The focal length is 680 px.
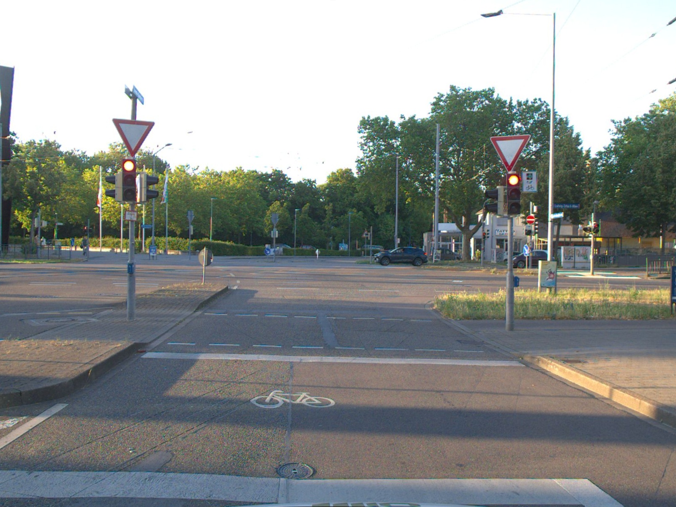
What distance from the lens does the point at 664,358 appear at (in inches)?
384

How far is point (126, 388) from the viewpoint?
751 centimetres

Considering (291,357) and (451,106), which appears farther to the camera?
(451,106)

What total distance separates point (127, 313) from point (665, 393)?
11499 mm

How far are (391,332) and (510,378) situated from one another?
4926 millimetres

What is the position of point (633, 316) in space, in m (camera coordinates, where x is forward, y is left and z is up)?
(16.72, -7.21, -1.46)

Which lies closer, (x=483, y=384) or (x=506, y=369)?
(x=483, y=384)

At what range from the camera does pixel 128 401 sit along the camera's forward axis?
22.8ft

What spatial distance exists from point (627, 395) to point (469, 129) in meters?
59.0

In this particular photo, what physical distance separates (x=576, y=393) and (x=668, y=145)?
196 feet

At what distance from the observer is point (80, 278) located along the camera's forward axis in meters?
27.2

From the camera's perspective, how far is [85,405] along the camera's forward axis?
6.73 meters

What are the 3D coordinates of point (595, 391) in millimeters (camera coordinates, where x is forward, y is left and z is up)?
(8041, -3018, -1543)

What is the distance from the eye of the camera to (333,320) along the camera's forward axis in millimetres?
15361

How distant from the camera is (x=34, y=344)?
974 cm

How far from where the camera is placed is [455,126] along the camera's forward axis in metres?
63.8

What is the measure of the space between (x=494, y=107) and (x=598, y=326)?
2242 inches

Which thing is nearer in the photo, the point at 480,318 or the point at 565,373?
the point at 565,373

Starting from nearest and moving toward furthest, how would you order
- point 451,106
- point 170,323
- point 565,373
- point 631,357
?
point 565,373 → point 631,357 → point 170,323 → point 451,106

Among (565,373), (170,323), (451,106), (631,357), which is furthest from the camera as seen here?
(451,106)

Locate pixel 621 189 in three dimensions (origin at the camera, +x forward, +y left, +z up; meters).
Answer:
(71.07, -29.39, 6.34)

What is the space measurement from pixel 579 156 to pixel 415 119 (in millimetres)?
21521

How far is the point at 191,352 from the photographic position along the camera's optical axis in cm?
1021
